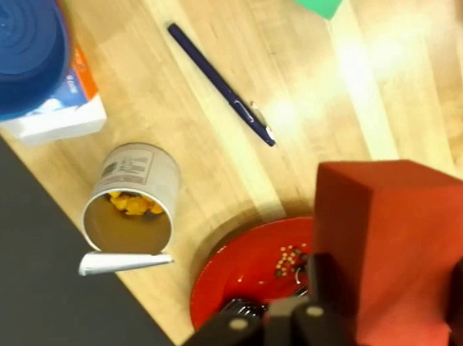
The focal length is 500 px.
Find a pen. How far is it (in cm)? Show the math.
Pixel: (218, 81)
Opposite edges: (168, 25), (274, 144)
Span in pixels = √((274 - 168)² + (144 - 25)²) = 159 px
Actual span ≈ 13.9 cm
Distance = focal length · actual span / span in pixels = 500 · 13.9 / 159 = 43.7 cm
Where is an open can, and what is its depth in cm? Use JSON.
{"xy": [147, 172], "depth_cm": 43.6}
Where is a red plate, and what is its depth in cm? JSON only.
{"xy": [241, 264], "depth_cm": 55.9}
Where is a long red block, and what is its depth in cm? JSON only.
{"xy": [404, 221], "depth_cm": 14.5}
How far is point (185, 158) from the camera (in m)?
0.49
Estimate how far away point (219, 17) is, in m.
0.42
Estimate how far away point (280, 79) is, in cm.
45.8
